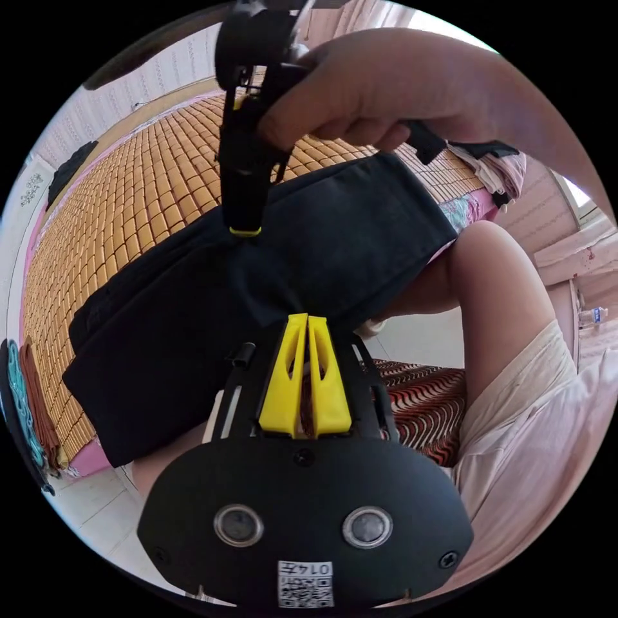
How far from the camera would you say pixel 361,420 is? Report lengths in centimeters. 6.1 centimeters
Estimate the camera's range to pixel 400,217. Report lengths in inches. 7.7 inches
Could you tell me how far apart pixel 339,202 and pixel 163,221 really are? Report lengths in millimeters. 235 millimeters
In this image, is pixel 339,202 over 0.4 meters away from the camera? no
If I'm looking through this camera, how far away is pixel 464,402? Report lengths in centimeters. 20.6 centimeters
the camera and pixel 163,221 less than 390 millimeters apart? yes
